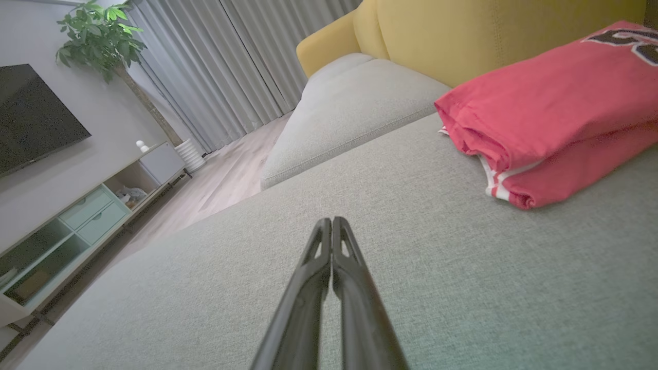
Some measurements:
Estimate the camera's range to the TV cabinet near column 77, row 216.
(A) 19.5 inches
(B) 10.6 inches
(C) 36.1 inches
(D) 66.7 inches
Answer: (D)
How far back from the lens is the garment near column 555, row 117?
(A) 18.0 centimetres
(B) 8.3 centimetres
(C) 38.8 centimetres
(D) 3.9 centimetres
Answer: (A)
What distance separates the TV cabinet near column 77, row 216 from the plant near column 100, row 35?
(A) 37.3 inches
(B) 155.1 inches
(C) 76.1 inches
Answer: (C)
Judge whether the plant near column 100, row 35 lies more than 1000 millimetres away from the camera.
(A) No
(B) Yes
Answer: (B)
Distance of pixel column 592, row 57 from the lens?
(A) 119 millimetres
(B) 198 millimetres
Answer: (B)
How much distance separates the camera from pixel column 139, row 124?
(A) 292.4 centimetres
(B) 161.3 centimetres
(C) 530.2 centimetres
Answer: (A)
